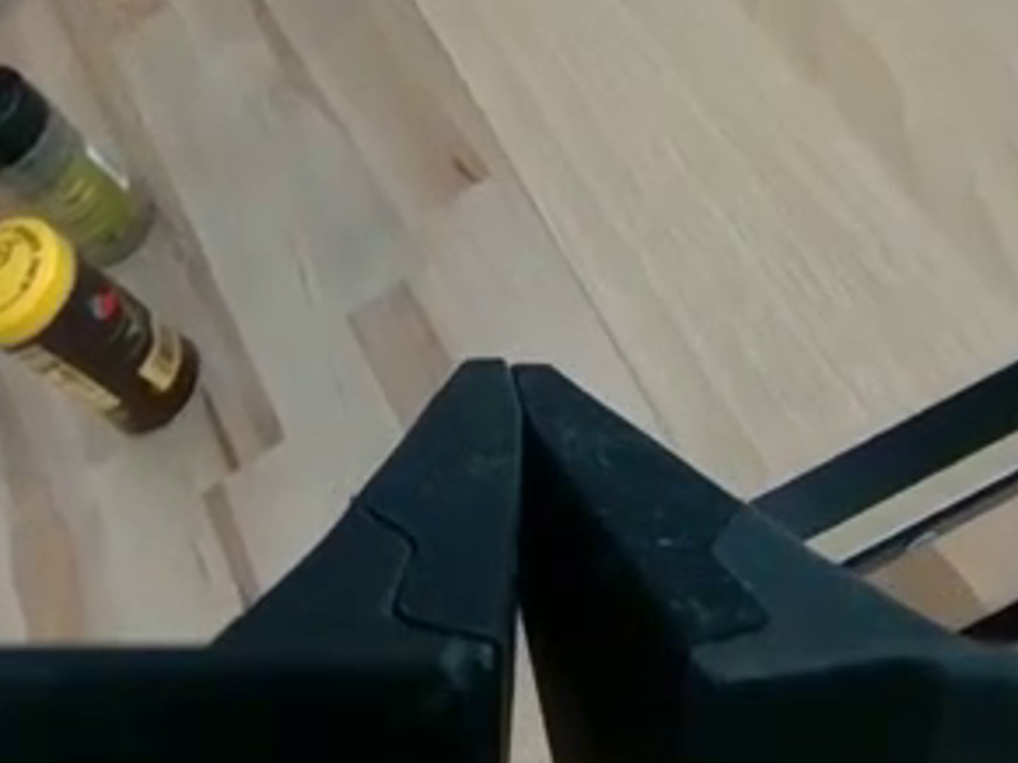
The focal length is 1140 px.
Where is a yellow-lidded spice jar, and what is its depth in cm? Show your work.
Position in the image: (40, 302)
Edges: (37, 370), (112, 282)
Apparent span = sqrt((112 - 37)^2 + (370 - 282)^2) = 116 px
True span ≈ 4.3 cm
Distance = focal length * true span / apparent span = 1140 * 4.3 / 116 = 42.3 cm
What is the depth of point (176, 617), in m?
0.439
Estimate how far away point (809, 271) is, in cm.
25.9
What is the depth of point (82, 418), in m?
0.509
